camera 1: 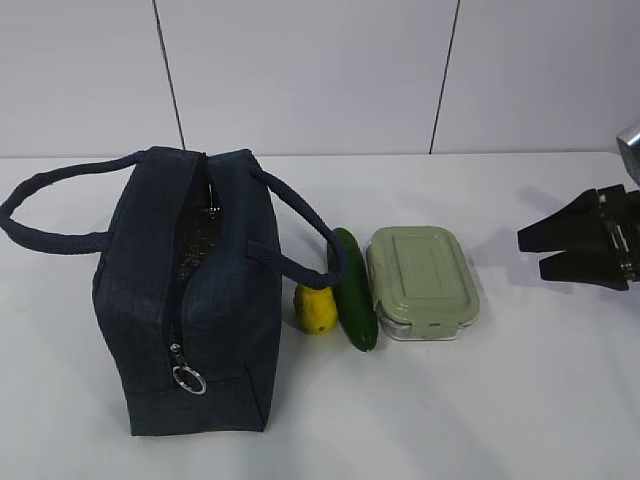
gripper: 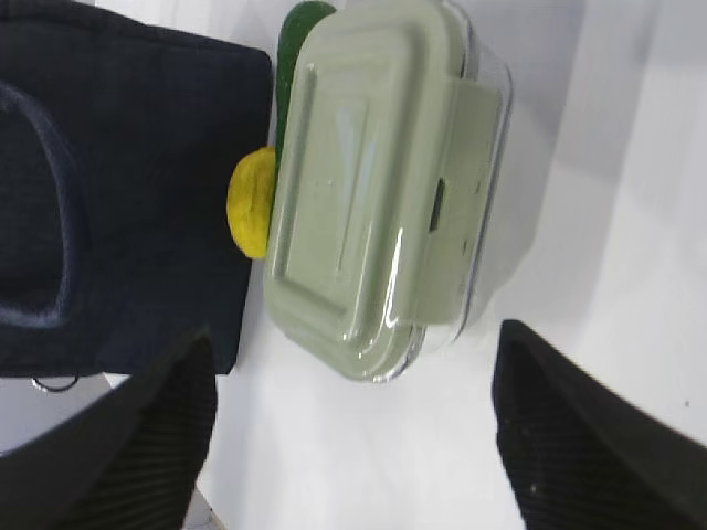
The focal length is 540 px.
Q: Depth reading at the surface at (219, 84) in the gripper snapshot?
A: The surface at (219, 84) in the gripper snapshot lies at roughly 357mm from the camera.
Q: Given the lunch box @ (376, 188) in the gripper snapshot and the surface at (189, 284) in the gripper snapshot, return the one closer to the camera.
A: Looking at the lunch box @ (376, 188) in the gripper snapshot and the surface at (189, 284) in the gripper snapshot, what sits nearer the lens is the lunch box @ (376, 188) in the gripper snapshot.
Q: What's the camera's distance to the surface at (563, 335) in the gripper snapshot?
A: The z-distance from the camera to the surface at (563, 335) in the gripper snapshot is 200mm.
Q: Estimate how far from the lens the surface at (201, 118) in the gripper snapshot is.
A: The surface at (201, 118) in the gripper snapshot has a depth from the camera of 349mm.
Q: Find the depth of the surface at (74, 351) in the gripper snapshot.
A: The surface at (74, 351) in the gripper snapshot has a depth from the camera of 334mm.
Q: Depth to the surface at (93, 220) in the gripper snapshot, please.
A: The camera sees the surface at (93, 220) in the gripper snapshot at a depth of 314mm.
